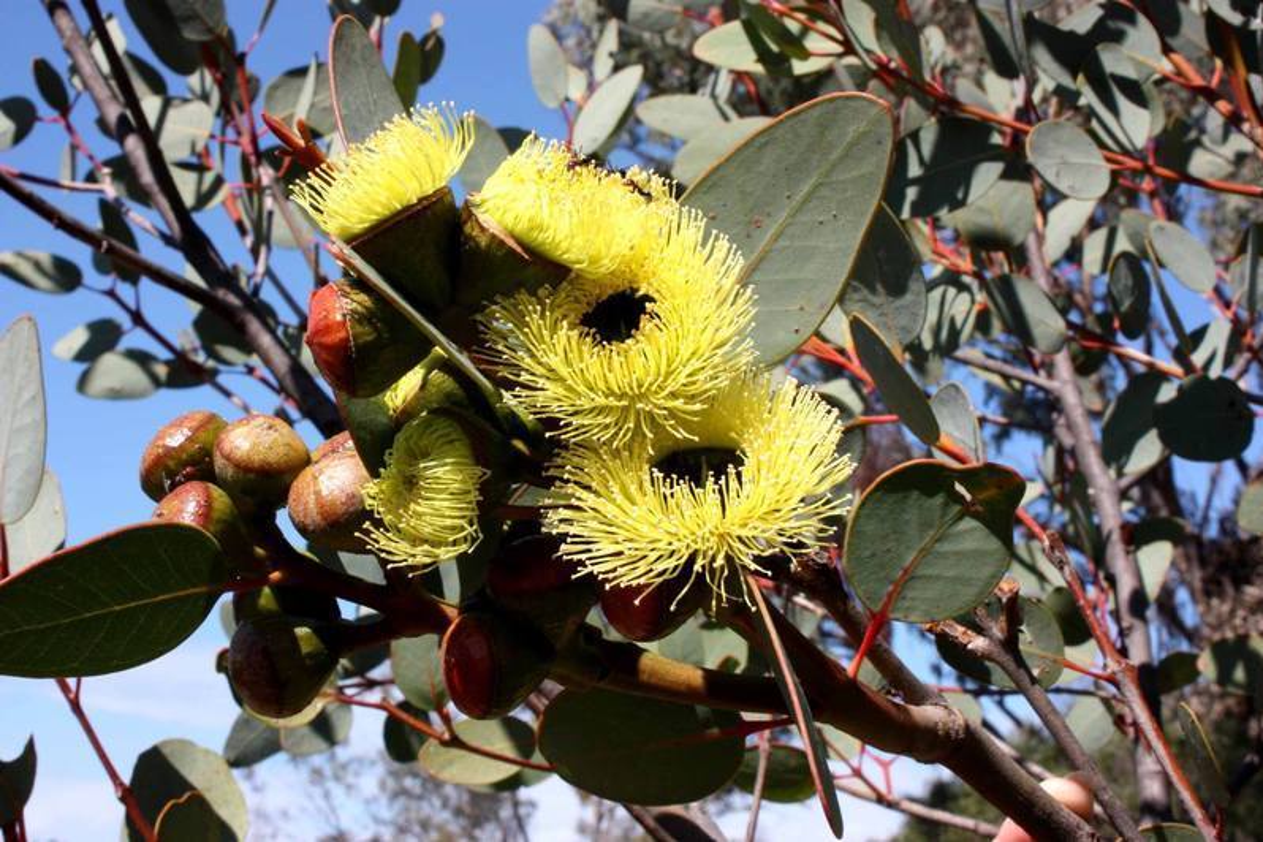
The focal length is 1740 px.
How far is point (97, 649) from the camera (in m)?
0.333
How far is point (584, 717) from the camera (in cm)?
39.7
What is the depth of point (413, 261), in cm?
32.2
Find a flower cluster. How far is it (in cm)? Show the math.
Position in the image: (600, 375)
Edge pixels: (367, 143), (800, 551)
Size in the image = √((800 − 367)² + (551 − 143)²) = 595 px
Real size ≈ 11.4 cm
Depth = focal length × real size / size in the image = 1740 × 11.4 / 595 = 33.3 cm
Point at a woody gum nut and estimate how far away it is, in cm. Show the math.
Position in the image: (493, 663)
Edge pixels: (443, 681), (549, 644)
Size in the image = √((549 − 443)² + (681 − 644)²) = 112 px
Real size ≈ 2.2 cm
Depth = focal length × real size / size in the image = 1740 × 2.2 / 112 = 34.2 cm
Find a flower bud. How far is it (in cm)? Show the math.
Position in the image: (360, 339)
Edge pixels: (312, 298), (402, 374)
Size in the image = √((402 − 312)² + (374 − 298)²) = 118 px
Real size ≈ 2.2 cm
Depth = focal length × real size / size in the image = 1740 × 2.2 / 118 = 32.4 cm
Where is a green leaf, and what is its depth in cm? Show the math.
Position in the image: (800, 211)
Edge pixels: (762, 360), (838, 94)
Size in the image = √((838 − 762)² + (360 − 94)²) = 277 px
Real size ≈ 5.8 cm
Depth = focal length × real size / size in the image = 1740 × 5.8 / 277 = 36.4 cm
